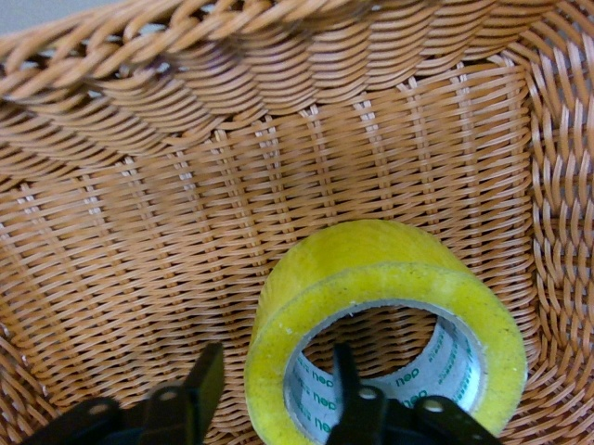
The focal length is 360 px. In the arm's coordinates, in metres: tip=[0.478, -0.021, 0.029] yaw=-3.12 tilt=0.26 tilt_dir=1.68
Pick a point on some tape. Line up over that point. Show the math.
Tape: pixel (355, 266)
Spot straight below the gripper: (277, 362)
Error right in the picture ≈ 0.031 m
Error up in the picture ≈ 0.056 m
Picture right, in the arm's axes = (cos(yaw), sin(yaw)) = (cos(-3.12), sin(-3.12)) = (-1.000, -0.022)
Picture up, in the arm's axes = (-sin(yaw), cos(yaw)) = (0.022, -1.000)
Move = error right × picture right + error up × picture up = 0.031 × (-1.000, -0.022) + 0.056 × (0.022, -1.000) = (-0.030, -0.057) m
Target = tip + move = (0.478, -0.021) + (-0.030, -0.057) = (0.448, -0.078) m
Distance to move = √((-0.030)² + (-0.057)²) = 0.064 m
Lined up already (within 0.02 m)? 0.064 ≥ 0.02, so no
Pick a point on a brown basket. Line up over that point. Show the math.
Brown basket: pixel (178, 147)
Spot straight below the gripper: (277, 362)
Error right in the picture ≈ -0.039 m
Error up in the picture ≈ 0.095 m
Picture right, in the arm's axes = (cos(yaw), sin(yaw)) = (cos(-3.12), sin(-3.12)) = (-1.000, -0.022)
Picture up, in the arm's axes = (-sin(yaw), cos(yaw)) = (0.022, -1.000)
Move = error right × picture right + error up × picture up = -0.039 × (-1.000, -0.022) + 0.095 × (0.022, -1.000) = (0.041, -0.094) m
Target = tip + move = (0.478, -0.021) + (0.041, -0.094) = (0.519, -0.115) m
Distance to move = √(0.041² + (-0.094)²) = 0.103 m
Lined up already (within 0.02 m)? 0.103 ≥ 0.02, so no
